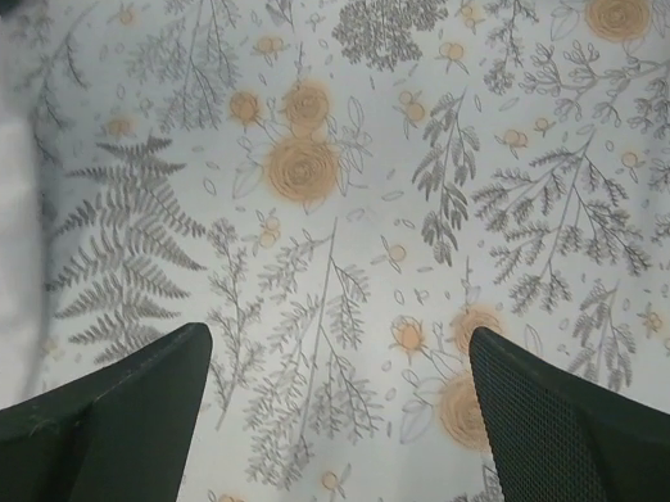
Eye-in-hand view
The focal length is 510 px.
[request] depth check: point (35, 469) vs point (632, 96), which is farther
[reply] Point (632, 96).
[request] Checking: how far is point (35, 469) from point (484, 242)?
[reply] 26.1 cm.
[request] I'm checking: point (16, 396) further than 10 cm from the camera?
[reply] Yes.
[request] Give me the range from the camera to point (360, 458).
[reply] 26.9 cm.
[request] How far into the scene is point (69, 112), counting from the camera?
[reply] 32.9 cm.
[request] Point (580, 127) is how far from the camera?
[reply] 30.3 cm.
